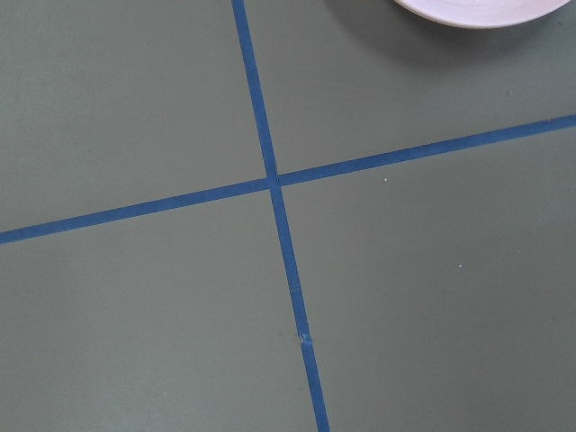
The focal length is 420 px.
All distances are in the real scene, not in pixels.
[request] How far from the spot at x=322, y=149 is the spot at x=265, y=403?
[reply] 0.222 m
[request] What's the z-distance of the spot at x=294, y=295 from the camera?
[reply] 0.356 m
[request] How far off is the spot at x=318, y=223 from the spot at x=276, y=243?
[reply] 0.039 m
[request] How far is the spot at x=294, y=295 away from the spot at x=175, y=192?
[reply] 0.134 m
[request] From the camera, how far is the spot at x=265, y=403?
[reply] 0.359 m
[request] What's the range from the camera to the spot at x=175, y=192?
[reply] 0.358 m
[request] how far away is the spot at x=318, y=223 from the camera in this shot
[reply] 0.355 m
